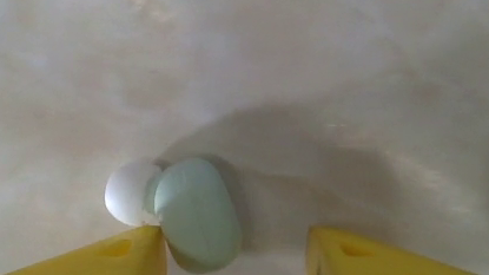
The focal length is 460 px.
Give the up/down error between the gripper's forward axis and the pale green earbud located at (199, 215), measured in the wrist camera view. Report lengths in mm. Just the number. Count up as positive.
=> 8
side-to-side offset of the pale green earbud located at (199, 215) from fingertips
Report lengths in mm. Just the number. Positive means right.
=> -8
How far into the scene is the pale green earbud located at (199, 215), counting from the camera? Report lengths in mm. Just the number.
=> 90
